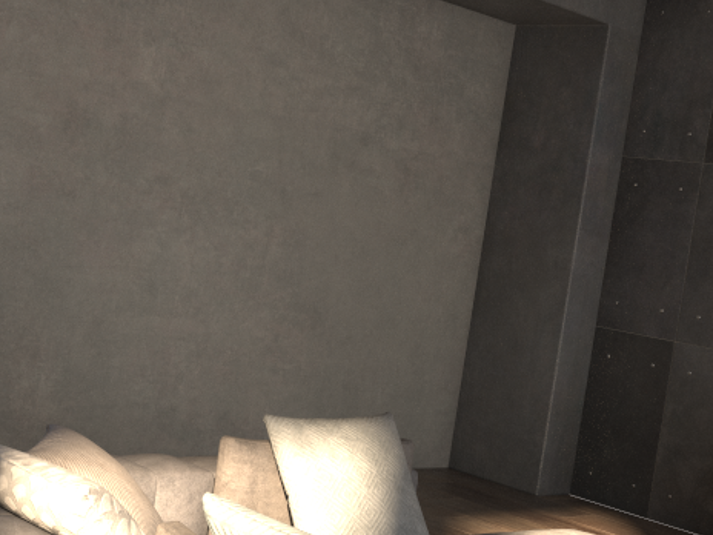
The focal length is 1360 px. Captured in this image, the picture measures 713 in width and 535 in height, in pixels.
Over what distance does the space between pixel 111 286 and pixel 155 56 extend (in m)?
1.14

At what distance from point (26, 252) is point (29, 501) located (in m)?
3.35

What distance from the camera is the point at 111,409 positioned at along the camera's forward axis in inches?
267

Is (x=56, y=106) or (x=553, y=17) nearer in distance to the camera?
(x=56, y=106)

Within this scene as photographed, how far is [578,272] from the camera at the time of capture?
7.81m

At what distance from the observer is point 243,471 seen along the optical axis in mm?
4186

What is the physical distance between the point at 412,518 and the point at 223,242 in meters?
3.02

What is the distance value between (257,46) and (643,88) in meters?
2.33

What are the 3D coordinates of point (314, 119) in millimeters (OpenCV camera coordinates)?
(-222, -797, 7372)

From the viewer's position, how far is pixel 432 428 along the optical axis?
324 inches

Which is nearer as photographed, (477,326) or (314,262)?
(314,262)

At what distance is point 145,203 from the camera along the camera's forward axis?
266 inches

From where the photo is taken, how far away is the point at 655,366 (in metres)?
7.61

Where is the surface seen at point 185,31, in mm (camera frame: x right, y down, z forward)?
(-833, -1157, 6793)

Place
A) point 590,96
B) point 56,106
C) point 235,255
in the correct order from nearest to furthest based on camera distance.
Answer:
point 56,106 < point 235,255 < point 590,96

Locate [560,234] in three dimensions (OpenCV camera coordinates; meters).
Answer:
(1.19, -0.19, 7.86)

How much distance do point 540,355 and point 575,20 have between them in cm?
196

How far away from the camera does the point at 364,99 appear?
24.9 feet

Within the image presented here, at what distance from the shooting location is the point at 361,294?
774cm

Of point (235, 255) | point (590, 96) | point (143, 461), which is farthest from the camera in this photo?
point (590, 96)

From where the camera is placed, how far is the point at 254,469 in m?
4.21

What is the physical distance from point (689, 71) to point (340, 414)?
2.79 meters

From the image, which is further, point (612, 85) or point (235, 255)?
point (612, 85)
